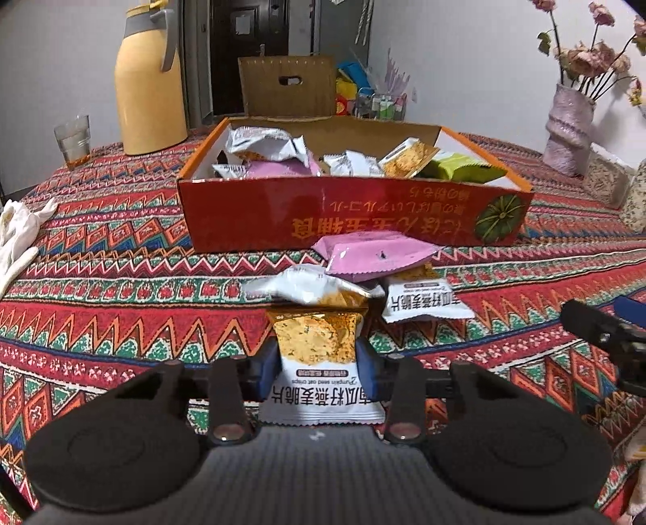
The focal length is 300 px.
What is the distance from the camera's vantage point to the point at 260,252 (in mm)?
255

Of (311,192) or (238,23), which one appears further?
(238,23)

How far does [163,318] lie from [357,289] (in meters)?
0.138

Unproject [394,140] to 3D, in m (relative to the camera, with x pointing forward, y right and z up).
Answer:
(0.418, 0.114, 0.195)

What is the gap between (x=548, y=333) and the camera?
19.0 cm

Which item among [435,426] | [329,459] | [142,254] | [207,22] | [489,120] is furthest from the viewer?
[207,22]

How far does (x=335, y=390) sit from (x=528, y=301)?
0.200 meters

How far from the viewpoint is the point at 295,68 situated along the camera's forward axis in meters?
1.009

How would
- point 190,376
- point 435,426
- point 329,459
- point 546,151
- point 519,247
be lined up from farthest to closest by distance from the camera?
1. point 546,151
2. point 519,247
3. point 435,426
4. point 190,376
5. point 329,459

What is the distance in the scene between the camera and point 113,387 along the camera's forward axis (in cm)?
14.6

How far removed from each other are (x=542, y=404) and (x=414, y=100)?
209.8 cm

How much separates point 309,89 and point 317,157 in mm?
834

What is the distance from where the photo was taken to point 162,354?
0.170 meters

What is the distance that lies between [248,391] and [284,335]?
5.4 cm

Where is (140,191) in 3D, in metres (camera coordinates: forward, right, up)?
(0.353, -0.244, 0.107)

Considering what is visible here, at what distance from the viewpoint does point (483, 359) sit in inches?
6.93

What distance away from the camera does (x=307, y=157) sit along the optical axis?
0.815ft

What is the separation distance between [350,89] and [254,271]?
2.618 meters

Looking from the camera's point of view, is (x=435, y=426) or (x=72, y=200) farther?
(x=72, y=200)

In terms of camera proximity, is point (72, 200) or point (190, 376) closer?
point (190, 376)

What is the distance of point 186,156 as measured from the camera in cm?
45.5

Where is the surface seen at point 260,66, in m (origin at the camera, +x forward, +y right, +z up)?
(0.955, -0.224, 0.783)

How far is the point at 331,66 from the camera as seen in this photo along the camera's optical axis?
1040 mm
